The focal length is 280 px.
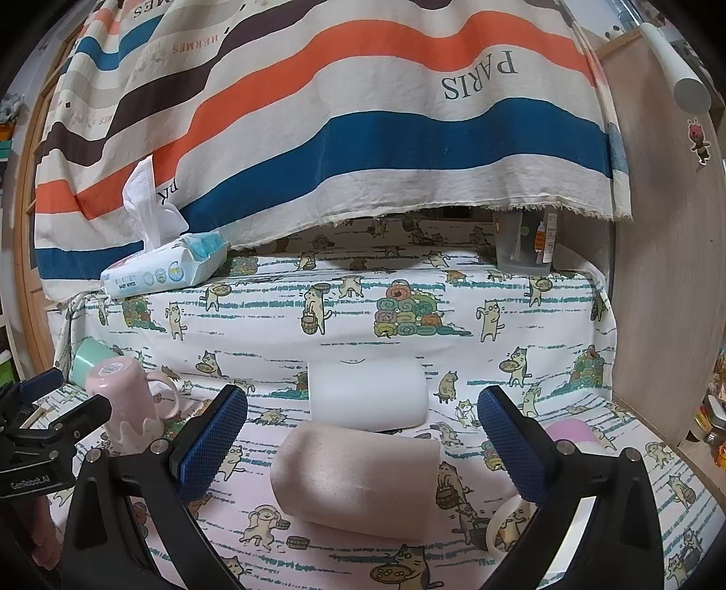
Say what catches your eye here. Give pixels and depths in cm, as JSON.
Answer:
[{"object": "beige tumbler", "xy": [359, 481], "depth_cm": 14.1}]

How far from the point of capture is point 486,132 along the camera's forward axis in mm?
253

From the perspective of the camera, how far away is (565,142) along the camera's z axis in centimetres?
19.3

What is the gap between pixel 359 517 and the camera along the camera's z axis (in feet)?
0.450

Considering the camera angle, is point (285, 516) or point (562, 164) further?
point (562, 164)

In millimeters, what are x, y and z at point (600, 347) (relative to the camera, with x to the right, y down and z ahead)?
(350, 61, 296)

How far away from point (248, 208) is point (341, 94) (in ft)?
0.664

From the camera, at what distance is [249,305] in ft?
1.010

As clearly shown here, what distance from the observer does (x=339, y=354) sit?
1.001 feet

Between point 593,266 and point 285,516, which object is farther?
point 593,266

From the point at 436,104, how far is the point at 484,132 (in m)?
0.068

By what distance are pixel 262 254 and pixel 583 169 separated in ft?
1.495

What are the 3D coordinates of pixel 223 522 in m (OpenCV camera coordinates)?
(-0.111, 0.172, 0.152)

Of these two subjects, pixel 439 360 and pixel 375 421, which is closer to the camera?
pixel 375 421

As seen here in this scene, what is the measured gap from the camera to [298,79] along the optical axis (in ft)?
0.842

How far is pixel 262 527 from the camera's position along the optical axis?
0.154 meters

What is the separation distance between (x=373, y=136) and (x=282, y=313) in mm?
213

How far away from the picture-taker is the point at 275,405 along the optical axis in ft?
1.070
